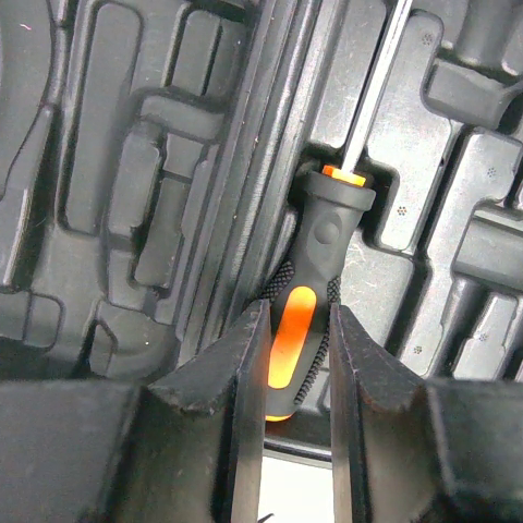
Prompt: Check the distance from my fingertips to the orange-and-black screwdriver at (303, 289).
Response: 11 millimetres

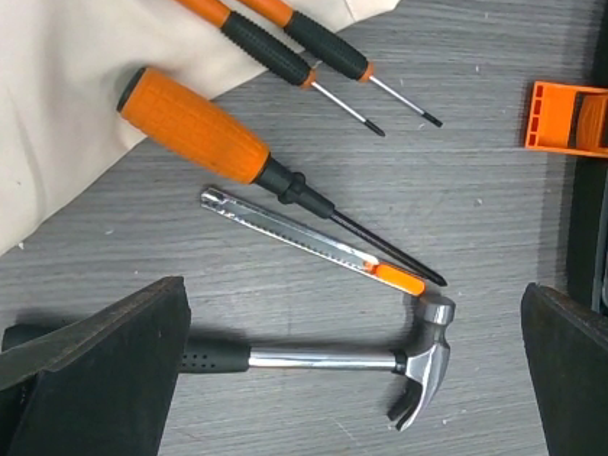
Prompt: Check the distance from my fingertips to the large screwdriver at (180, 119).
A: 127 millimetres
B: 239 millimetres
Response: A

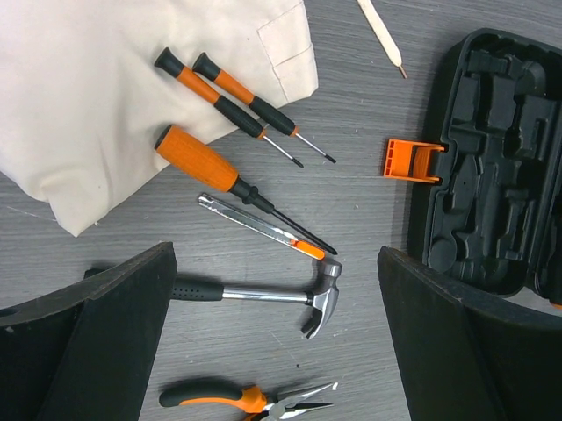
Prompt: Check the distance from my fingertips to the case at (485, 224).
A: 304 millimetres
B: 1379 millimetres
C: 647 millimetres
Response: A

